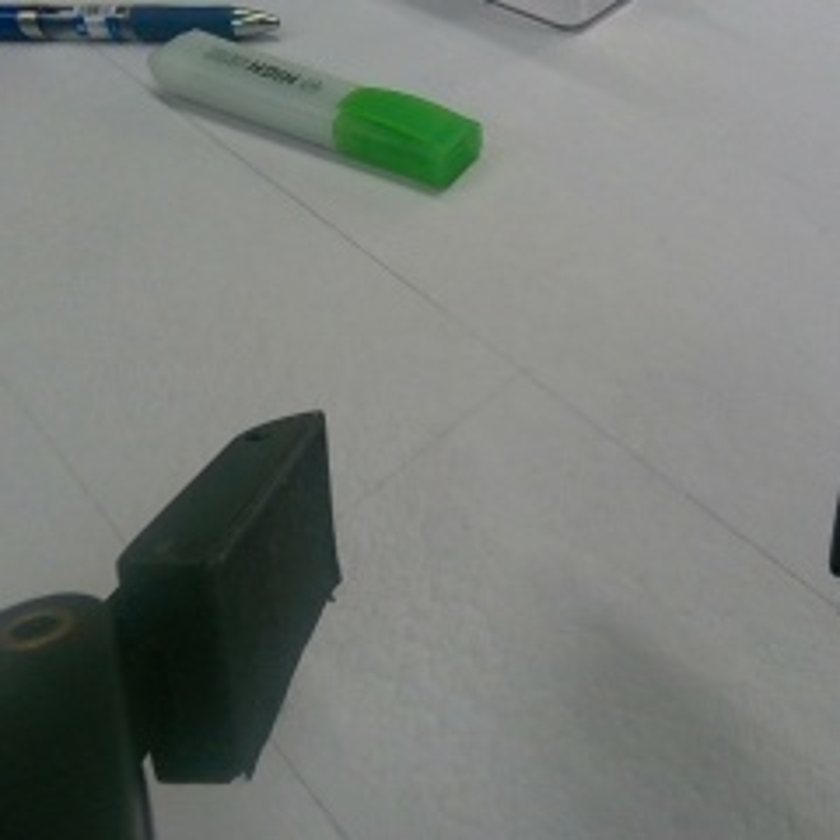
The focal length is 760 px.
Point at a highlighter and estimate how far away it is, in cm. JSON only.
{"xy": [379, 127], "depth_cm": 22.5}
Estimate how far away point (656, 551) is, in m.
0.158
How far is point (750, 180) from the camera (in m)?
0.229
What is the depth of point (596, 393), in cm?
18.3
